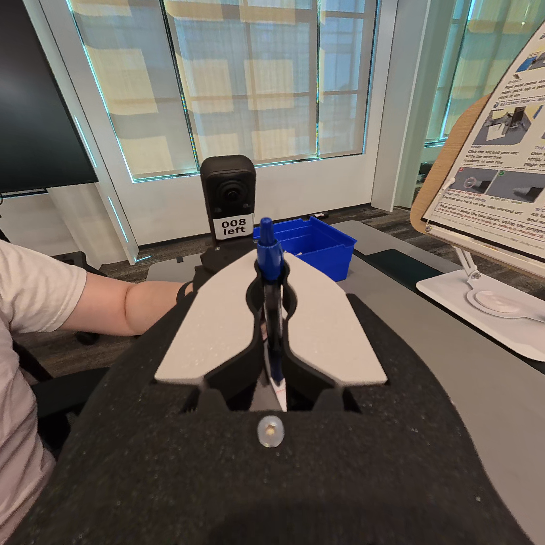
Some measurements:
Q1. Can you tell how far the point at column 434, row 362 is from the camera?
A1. About 34.1 centimeters from the camera.

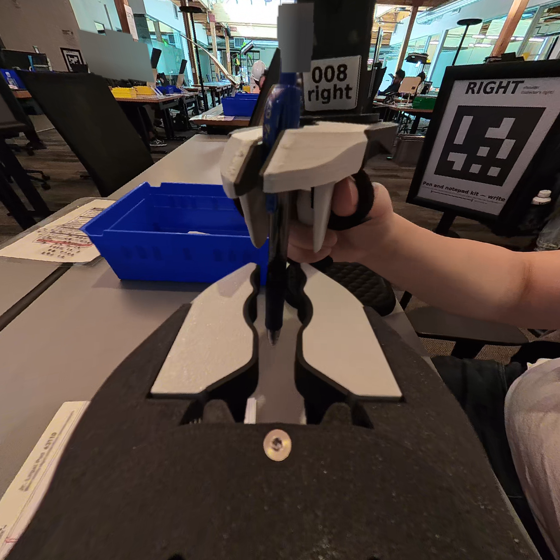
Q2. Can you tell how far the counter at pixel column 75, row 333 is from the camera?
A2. About 31.8 centimeters from the camera.

